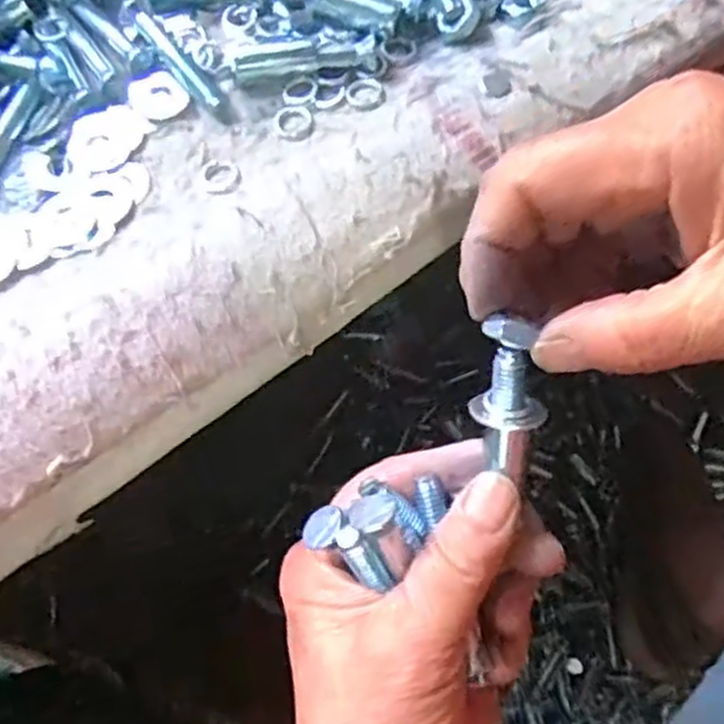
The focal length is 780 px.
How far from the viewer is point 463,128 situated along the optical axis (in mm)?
282

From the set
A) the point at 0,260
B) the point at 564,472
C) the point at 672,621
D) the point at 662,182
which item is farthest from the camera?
the point at 564,472

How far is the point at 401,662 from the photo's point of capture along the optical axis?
20.3cm

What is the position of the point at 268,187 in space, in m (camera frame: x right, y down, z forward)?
(-0.033, -0.062, 0.276)

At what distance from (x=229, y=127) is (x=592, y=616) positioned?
50.4cm

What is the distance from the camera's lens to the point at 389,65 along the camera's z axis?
0.30 meters

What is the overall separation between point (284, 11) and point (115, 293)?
133 millimetres

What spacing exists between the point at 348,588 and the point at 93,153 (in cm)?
18.2

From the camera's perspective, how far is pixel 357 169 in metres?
0.28

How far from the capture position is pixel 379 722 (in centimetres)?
20.3

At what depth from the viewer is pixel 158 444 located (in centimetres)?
27.5

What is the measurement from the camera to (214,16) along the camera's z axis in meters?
0.31

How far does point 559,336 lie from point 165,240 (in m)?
0.14

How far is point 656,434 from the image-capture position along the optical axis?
740 mm

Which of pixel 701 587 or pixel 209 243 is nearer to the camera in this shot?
pixel 209 243

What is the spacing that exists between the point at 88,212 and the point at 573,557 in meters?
0.51

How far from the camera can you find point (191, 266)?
0.26 metres

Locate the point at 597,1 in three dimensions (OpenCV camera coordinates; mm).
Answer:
(92, -141, 303)

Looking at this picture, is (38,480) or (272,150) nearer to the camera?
(38,480)

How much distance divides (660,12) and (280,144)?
15.6 centimetres

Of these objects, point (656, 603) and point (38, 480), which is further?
point (656, 603)

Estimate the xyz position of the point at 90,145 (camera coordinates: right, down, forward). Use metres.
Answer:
(-0.100, -0.080, 0.286)

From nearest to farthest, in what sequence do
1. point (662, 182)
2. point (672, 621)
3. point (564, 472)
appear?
point (662, 182) < point (672, 621) < point (564, 472)
